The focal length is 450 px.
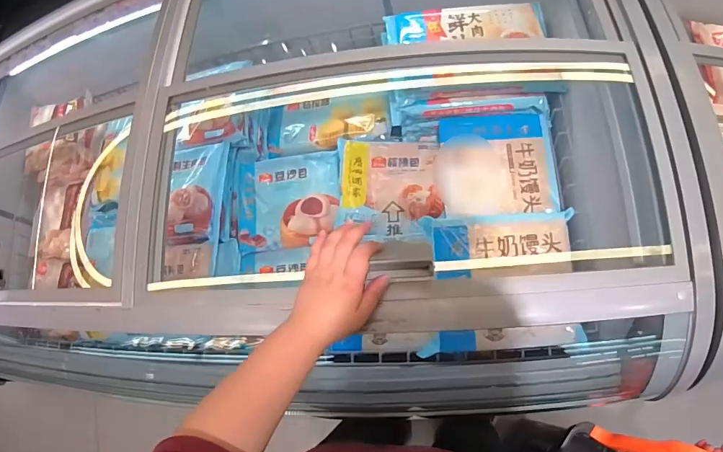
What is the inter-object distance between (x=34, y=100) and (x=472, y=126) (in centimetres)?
109.8

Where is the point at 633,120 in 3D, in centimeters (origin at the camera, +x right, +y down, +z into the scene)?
(35.9, -14.7, 50.3)

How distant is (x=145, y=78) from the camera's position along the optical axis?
2.001ft

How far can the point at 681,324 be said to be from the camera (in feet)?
1.340

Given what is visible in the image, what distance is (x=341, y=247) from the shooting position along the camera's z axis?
0.465 meters

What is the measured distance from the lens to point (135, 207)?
0.561 m

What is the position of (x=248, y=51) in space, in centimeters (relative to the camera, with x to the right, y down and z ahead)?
(-25.3, -39.4, 92.6)

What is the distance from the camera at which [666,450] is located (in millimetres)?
413

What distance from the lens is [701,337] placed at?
39.8 cm

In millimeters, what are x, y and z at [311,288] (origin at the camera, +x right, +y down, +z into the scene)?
(-51, 64, 455)

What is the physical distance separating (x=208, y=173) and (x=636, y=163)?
29.01 inches

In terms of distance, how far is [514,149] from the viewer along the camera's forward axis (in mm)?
776

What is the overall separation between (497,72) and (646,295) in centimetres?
44.9

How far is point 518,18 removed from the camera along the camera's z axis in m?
0.729

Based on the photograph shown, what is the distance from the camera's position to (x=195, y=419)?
1.096 feet
